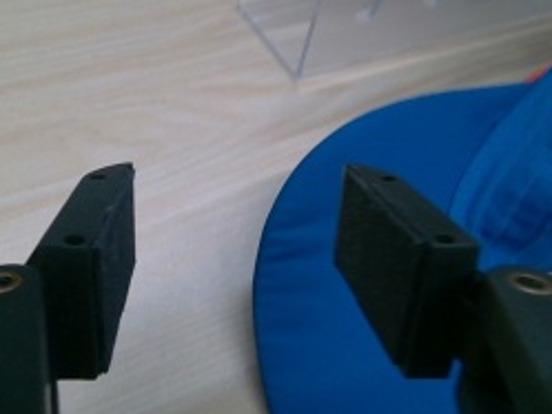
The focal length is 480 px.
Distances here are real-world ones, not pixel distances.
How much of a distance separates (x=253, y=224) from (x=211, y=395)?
0.209 ft

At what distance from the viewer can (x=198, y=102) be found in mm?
211

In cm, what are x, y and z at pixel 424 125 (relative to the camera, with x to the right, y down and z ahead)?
(5.0, -2.8, 17.3)

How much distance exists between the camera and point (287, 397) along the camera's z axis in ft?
0.464

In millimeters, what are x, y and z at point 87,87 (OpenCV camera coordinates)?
(-84, -54, 204)

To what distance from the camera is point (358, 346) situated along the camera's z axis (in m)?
0.153

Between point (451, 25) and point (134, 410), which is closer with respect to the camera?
point (134, 410)

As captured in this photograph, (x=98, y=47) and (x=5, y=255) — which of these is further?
(x=98, y=47)

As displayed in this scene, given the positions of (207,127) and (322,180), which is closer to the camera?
(322,180)

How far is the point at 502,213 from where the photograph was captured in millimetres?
178

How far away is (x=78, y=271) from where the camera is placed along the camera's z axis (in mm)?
73

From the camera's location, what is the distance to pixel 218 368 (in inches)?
5.80

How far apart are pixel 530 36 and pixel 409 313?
265 millimetres

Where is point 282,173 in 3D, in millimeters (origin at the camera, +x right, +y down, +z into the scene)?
(2, -14, 198)

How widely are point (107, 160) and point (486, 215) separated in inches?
5.54

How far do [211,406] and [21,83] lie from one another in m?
0.158

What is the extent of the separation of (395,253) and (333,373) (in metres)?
0.073

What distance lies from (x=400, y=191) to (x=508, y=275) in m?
0.026

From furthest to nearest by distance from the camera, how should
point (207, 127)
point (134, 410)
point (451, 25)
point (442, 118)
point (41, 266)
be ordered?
1. point (451, 25)
2. point (207, 127)
3. point (442, 118)
4. point (134, 410)
5. point (41, 266)

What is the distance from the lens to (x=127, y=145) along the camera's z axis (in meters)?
0.190

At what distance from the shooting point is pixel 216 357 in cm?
14.9

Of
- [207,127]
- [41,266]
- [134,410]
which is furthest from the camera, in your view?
[207,127]

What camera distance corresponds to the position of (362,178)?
103 millimetres
